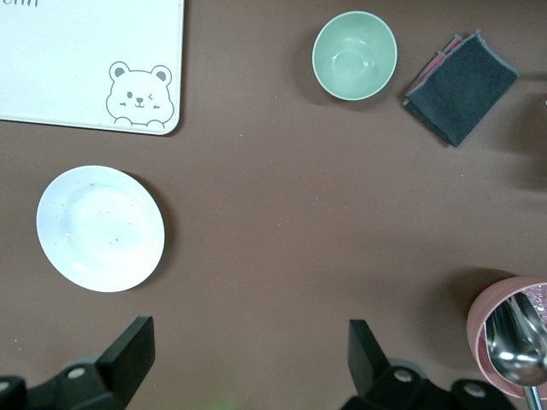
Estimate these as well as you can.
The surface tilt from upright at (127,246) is 88 degrees.
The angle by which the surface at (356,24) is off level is 56 degrees.
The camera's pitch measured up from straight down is 11 degrees.
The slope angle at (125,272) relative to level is 29 degrees.
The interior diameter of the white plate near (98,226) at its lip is 21.1 cm.
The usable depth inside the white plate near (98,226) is 2.9 cm.
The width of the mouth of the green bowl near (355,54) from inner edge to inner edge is 10.9 cm.
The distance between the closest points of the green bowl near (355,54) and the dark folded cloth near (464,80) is 4.2 cm.
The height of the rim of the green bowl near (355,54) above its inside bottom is 4.1 cm.
